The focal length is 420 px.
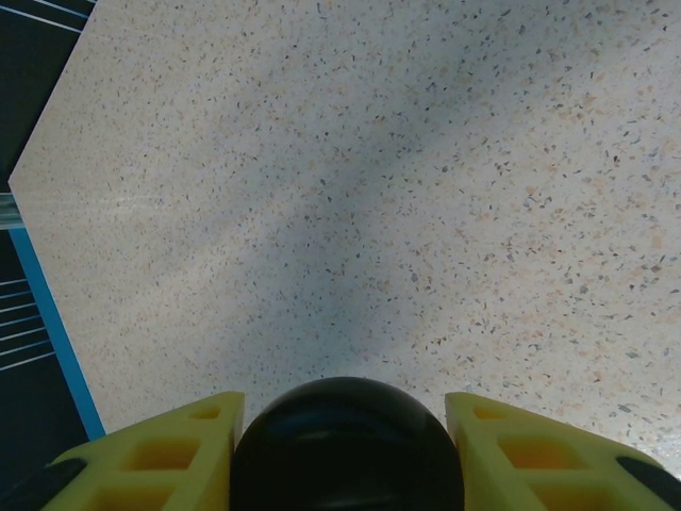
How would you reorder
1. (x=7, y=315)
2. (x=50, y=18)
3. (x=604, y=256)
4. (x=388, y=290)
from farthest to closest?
(x=7, y=315) > (x=50, y=18) > (x=388, y=290) > (x=604, y=256)

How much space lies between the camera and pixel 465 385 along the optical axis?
234mm

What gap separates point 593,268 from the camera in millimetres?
191

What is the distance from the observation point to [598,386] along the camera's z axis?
197mm

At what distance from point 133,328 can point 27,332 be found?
0.245 metres

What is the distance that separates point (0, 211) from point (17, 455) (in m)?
0.318

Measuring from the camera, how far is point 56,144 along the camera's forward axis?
45.2 cm

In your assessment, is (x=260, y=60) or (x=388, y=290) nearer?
(x=388, y=290)

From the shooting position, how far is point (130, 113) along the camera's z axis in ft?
1.213

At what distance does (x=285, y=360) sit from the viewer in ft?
1.014

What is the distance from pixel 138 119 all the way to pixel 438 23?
0.274 meters

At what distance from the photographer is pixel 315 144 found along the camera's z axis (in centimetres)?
26.5

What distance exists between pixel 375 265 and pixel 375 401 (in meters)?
0.176

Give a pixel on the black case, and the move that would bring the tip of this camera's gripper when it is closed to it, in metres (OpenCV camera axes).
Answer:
(341, 452), offset (-0.002, 0.002, -0.015)

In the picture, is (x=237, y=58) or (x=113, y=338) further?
(x=113, y=338)

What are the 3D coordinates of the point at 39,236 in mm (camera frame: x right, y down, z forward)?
(-375, -28, 512)

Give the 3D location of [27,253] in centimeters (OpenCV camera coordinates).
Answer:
(-43.2, -0.8, 56.6)

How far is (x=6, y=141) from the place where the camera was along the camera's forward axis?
483mm
